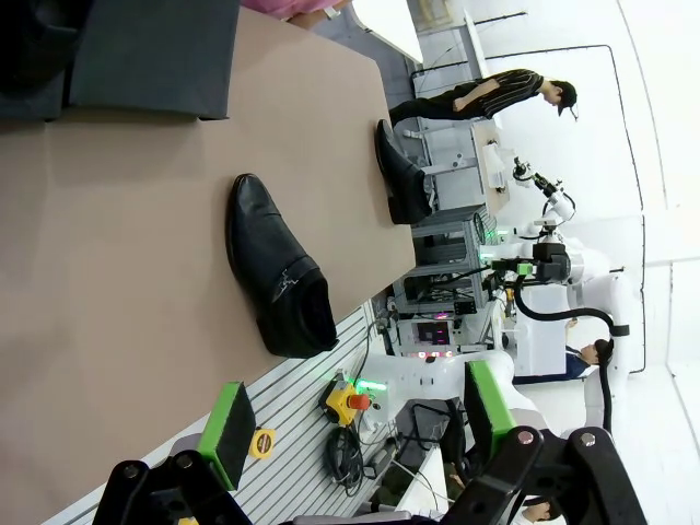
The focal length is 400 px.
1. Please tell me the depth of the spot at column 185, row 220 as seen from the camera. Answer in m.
It's about 0.464 meters away.
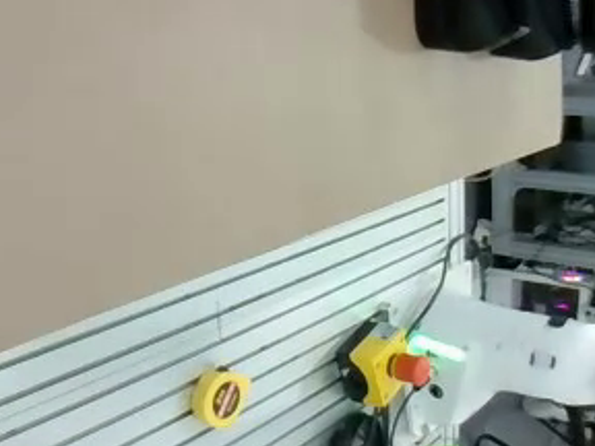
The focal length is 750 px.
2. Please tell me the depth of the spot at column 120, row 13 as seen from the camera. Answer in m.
It's about 0.449 meters away.
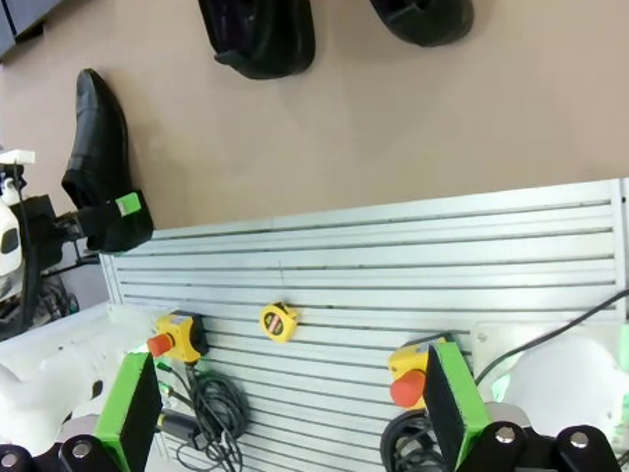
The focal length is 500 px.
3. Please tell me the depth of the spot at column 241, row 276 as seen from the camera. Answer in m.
It's about 0.828 meters away.
